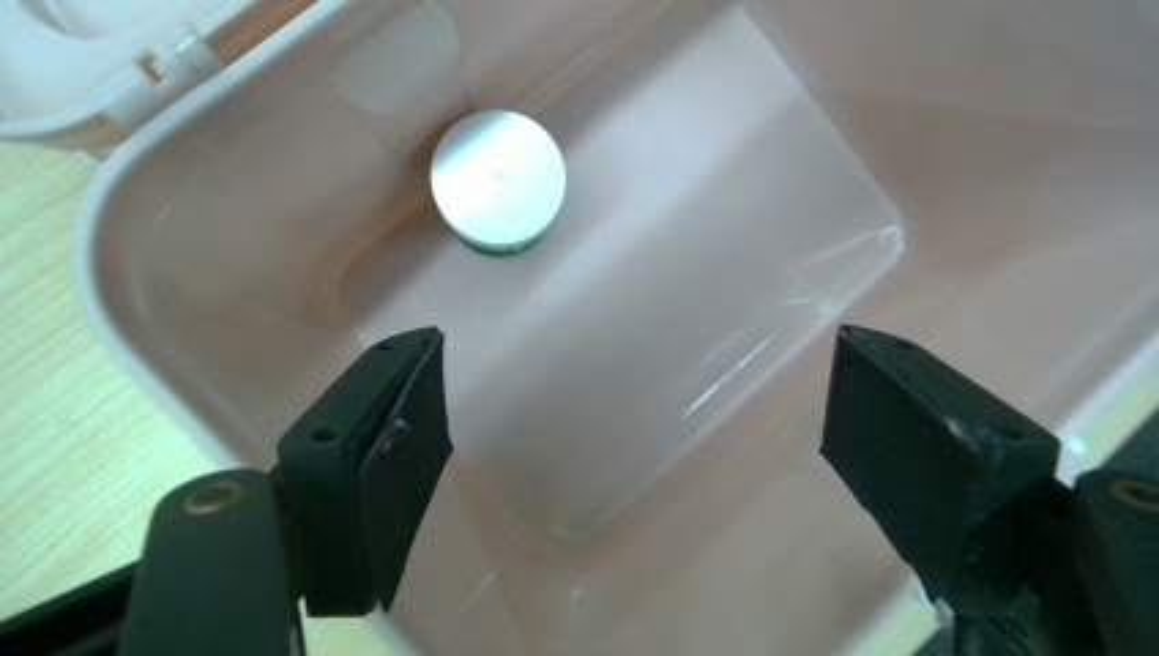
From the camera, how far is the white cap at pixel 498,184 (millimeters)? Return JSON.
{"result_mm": 177}
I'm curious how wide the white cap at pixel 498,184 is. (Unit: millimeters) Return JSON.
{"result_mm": 41}
